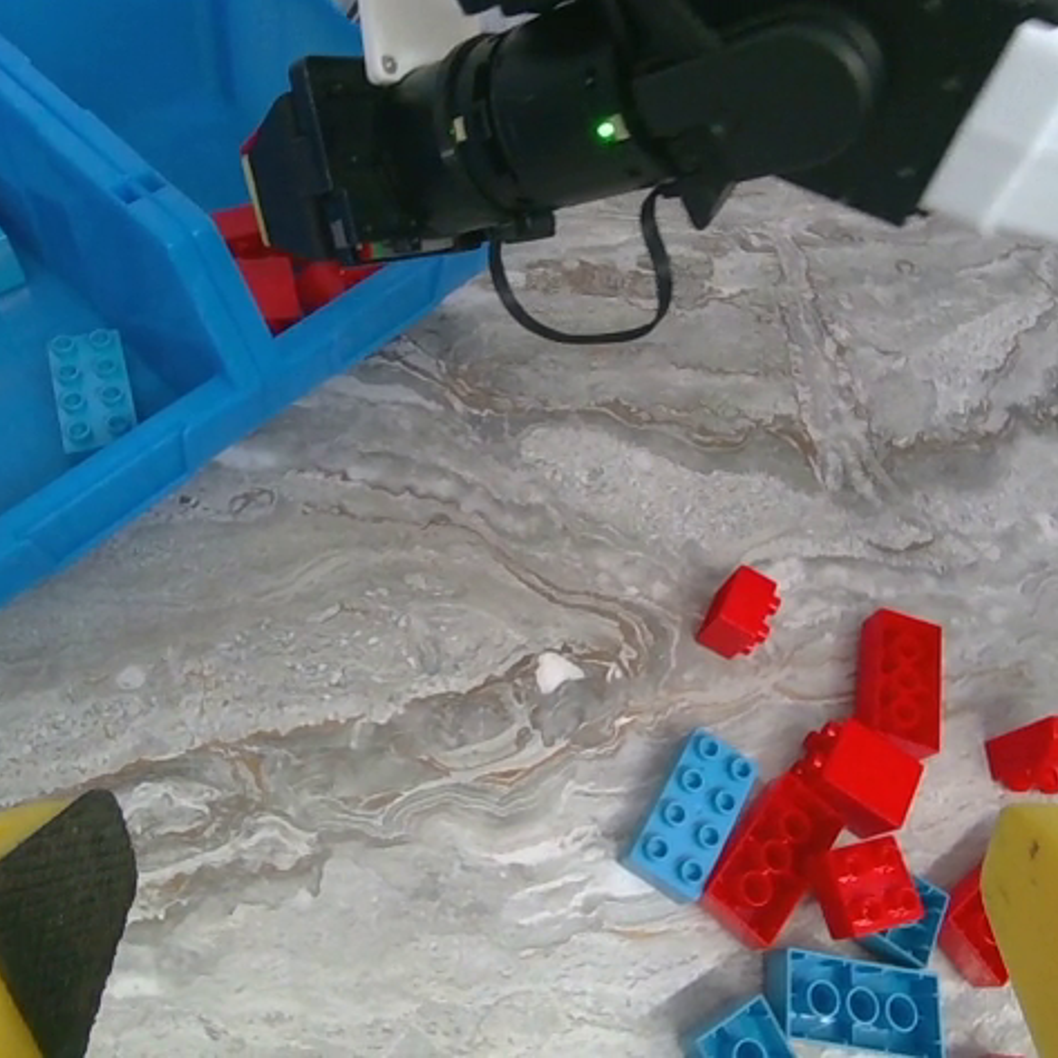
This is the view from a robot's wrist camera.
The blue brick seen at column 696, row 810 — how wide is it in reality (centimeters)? 3.1 centimeters
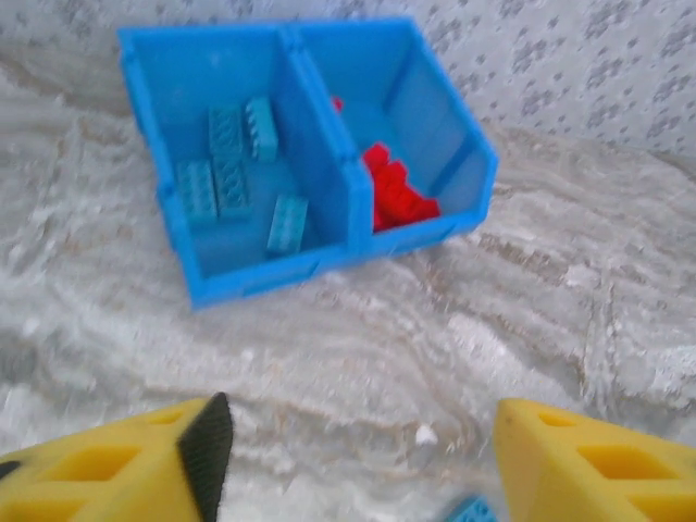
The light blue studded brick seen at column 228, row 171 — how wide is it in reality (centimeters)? 3.1 centimeters
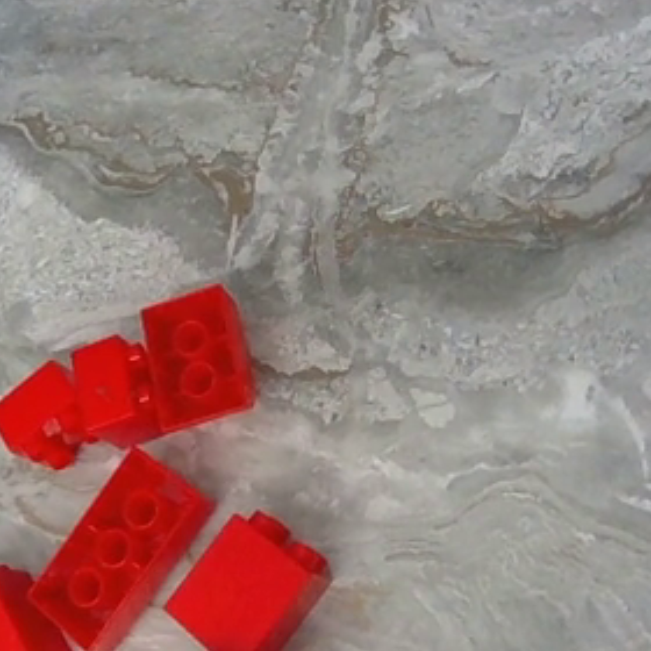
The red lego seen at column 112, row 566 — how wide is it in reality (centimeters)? 3.6 centimeters
